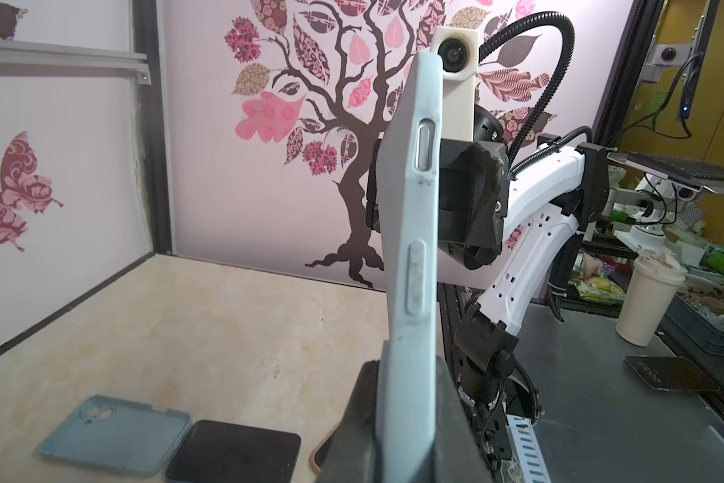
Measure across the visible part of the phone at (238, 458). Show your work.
True size ≈ 15.0 cm
Endpoints: (177, 450), (294, 467)
Size in pixels = √((294 - 177)² + (467 - 450)²) = 118 px
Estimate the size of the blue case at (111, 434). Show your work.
True size ≈ 15.4 cm
Endpoints: (60, 425), (176, 446)
Size in pixels = √((176 - 60)² + (446 - 425)²) = 118 px
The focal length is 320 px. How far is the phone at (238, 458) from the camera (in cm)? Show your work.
Depth = focal length × true size / size in pixels = 320 × 15.0 / 118 = 40.7 cm
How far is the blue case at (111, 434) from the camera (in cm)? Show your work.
Depth = focal length × true size / size in pixels = 320 × 15.4 / 118 = 41.8 cm
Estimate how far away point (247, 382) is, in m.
0.520
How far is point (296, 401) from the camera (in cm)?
50.3
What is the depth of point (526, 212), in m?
0.411
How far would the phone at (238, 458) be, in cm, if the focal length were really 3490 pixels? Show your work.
Depth = focal length × true size / size in pixels = 3490 × 15.0 / 118 = 443.6 cm
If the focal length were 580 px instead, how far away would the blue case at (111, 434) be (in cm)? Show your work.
Depth = focal length × true size / size in pixels = 580 × 15.4 / 118 = 75.7 cm
